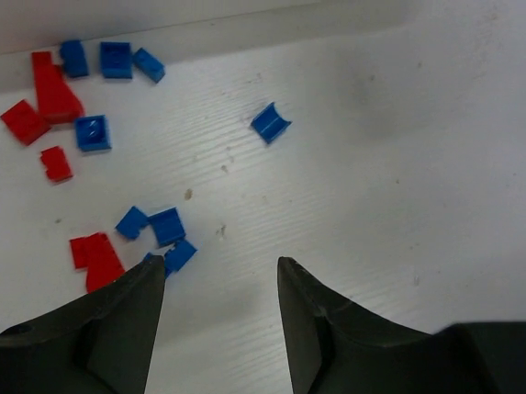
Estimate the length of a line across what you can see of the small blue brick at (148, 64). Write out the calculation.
True size: about 1.8 cm
Edges: (135, 53), (162, 76)
Size in pixels = sqrt((162 - 135)^2 + (76 - 53)^2) = 35 px
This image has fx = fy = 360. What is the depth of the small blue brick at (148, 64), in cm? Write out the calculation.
Distance from the camera = focal length * true size / size in pixels = 360 * 1.8 / 35 = 18.5 cm
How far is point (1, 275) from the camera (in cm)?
18.5
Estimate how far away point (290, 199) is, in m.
0.205
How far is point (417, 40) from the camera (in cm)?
21.7
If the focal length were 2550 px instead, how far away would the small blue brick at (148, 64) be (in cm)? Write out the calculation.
Distance from the camera = focal length * true size / size in pixels = 2550 * 1.8 / 35 = 131.1 cm
